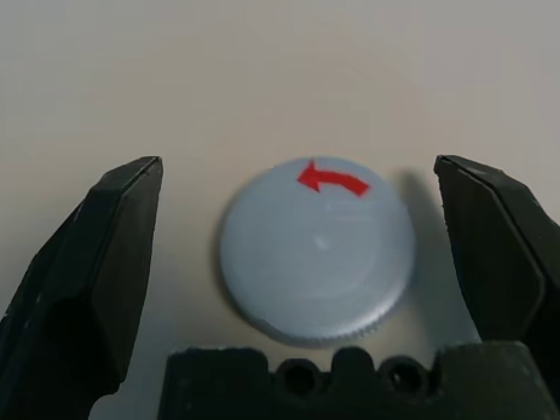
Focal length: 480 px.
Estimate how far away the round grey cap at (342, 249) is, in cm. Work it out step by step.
Physical size ~ 5.2 cm
Edge pixels: (219, 257), (414, 245)
Apparent size = sqrt((414 - 219)**2 + (257 - 245)**2) = 195 px
Distance = focal length * physical size / apparent size = 480 * 5.2 / 195 = 12.8 cm
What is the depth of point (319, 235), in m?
0.13
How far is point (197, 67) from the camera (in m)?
0.17
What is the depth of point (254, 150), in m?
0.15
